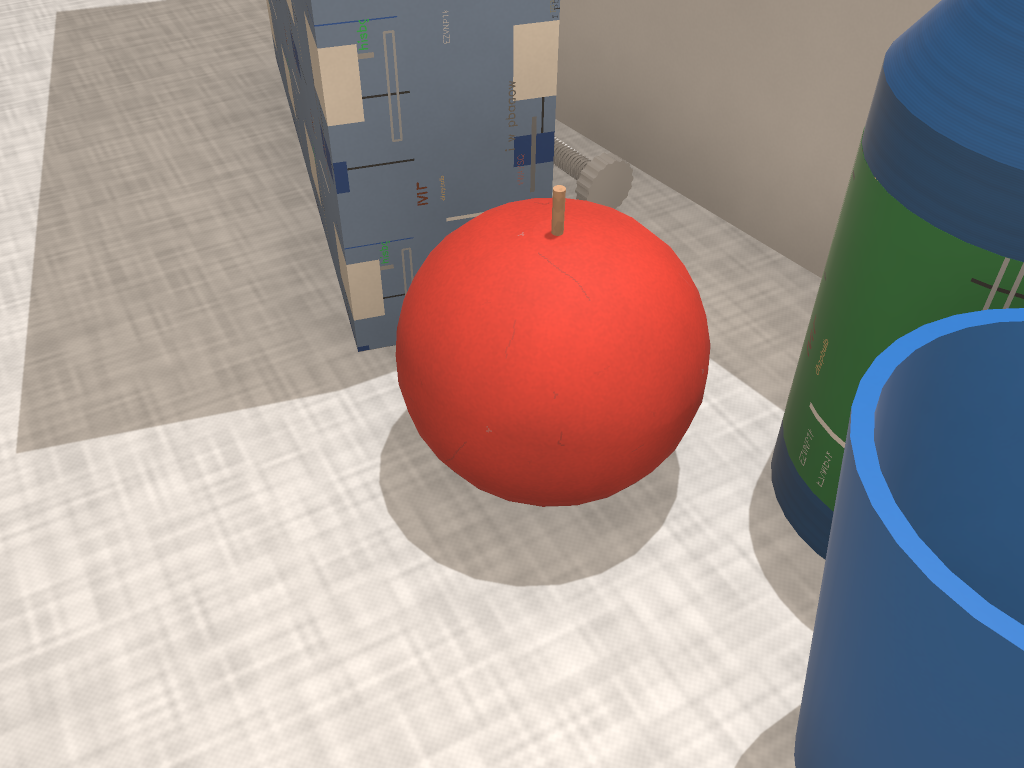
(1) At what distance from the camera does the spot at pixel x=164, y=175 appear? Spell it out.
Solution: Thirteen inches
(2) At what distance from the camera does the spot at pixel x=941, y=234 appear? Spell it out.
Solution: Six inches
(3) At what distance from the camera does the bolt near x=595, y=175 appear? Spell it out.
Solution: Twelve inches
